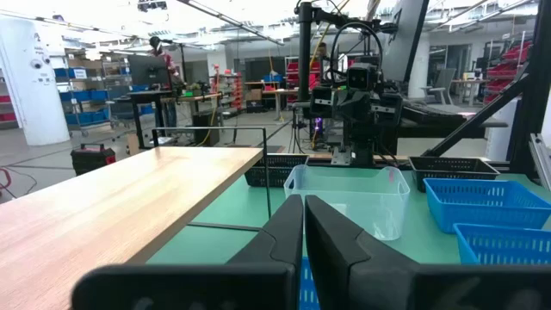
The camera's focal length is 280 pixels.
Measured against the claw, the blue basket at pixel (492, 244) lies right.
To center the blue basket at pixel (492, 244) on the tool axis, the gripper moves 260 millimeters right and 167 millimeters down.
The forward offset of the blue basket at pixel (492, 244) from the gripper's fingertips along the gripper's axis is 194 millimeters.
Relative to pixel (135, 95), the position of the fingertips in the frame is lower.
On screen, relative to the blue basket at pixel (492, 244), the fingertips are higher.
